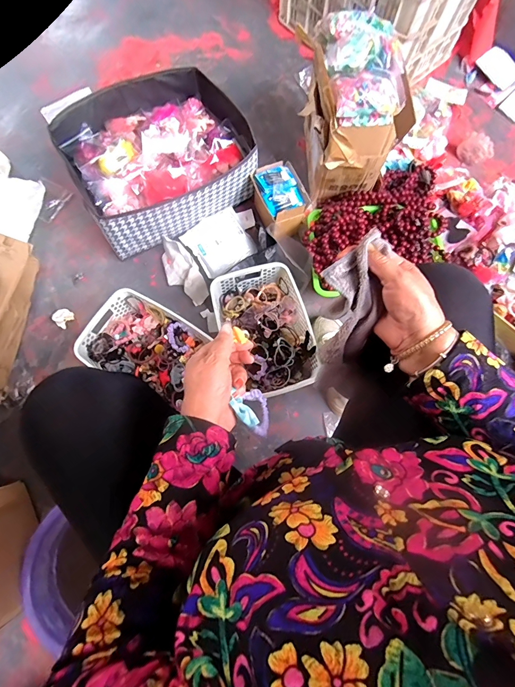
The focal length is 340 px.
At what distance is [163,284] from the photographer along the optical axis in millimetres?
871

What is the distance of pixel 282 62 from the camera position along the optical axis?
113.2 centimetres

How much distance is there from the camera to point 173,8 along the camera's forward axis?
45.26 inches

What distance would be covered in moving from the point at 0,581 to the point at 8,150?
108.7cm

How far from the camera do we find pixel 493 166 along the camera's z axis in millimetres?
1000

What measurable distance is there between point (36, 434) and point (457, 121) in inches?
52.93

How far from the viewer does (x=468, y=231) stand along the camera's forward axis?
0.870 meters

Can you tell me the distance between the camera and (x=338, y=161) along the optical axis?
2.508 ft

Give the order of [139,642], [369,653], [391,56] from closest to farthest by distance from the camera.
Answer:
[369,653] → [139,642] → [391,56]

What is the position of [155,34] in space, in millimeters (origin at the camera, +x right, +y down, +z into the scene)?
(-345, -1050, 1145)

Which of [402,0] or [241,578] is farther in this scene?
[402,0]

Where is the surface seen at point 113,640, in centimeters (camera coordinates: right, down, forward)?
(-10.4, 21.4, 24.3)

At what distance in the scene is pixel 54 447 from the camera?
0.375 metres

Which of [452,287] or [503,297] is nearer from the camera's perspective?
[452,287]

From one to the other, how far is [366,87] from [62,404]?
2.612 feet

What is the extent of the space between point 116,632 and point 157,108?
106.8 centimetres

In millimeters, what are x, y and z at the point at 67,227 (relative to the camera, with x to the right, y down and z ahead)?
(-518, -317, 921)

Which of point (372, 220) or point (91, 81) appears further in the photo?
point (91, 81)

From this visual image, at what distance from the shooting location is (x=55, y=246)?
0.912m

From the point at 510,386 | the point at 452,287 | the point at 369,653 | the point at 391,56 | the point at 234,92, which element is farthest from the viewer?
the point at 234,92

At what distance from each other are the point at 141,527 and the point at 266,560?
0.130m

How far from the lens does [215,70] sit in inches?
43.38

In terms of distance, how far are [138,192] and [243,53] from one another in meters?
0.748
